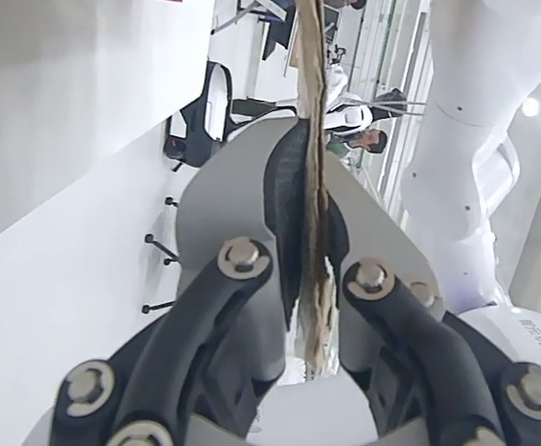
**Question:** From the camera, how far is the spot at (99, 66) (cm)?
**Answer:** Estimated at 39.6 centimeters.

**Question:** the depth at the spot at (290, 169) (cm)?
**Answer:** Maybe 11.5 centimeters.

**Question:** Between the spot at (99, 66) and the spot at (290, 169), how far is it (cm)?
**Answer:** 34.5 centimeters or so.

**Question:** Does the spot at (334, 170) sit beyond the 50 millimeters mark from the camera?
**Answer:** Yes

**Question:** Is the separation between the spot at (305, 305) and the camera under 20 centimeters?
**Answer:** Yes

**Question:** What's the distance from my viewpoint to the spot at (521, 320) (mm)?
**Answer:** Looks like 464 millimeters.

